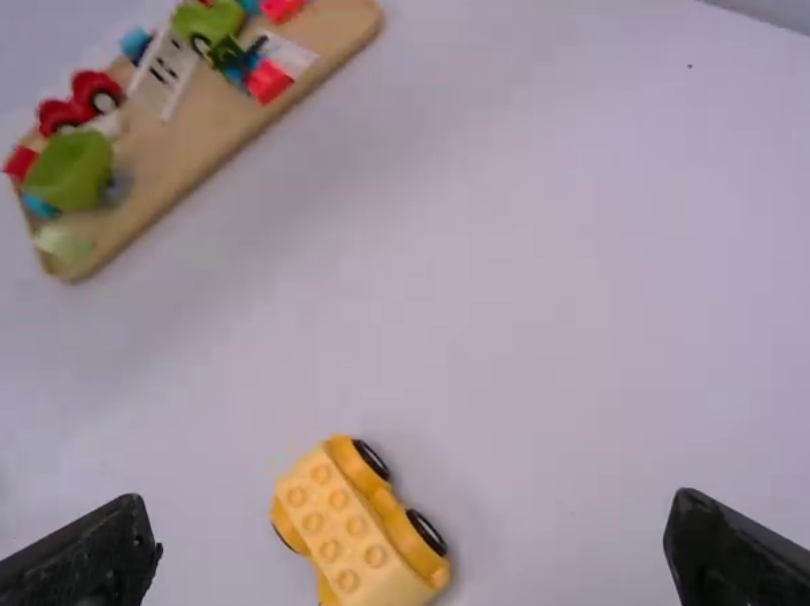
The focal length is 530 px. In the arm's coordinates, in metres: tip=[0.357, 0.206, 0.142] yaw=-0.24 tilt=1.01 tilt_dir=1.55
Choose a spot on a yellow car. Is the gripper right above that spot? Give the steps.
Yellow car: pixel (375, 552)
Where the gripper would land: (535, 586)
Gap right in the picture ≈ -0.063 m
Gap up in the picture ≈ 0.012 m
Picture right, in the arm's axes = (cos(yaw), sin(yaw)) = (cos(-0.24), sin(-0.24)) = (0.971, -0.238)
Picture up, in the arm's axes = (-sin(yaw), cos(yaw)) = (0.238, 0.971)
Move = gap right · picture right + gap up · picture up = -0.063 · (0.971, -0.238) + 0.012 · (0.238, 0.971) = (-0.058, 0.027) m
Goal = tip + move = (0.357, 0.206) + (-0.058, 0.027) = (0.299, 0.233) m
Distance to move = √((-0.058)² + 0.027²) = 0.064 m
Lined up (within 0.02 m)? 0.064 ≥ 0.02, so no
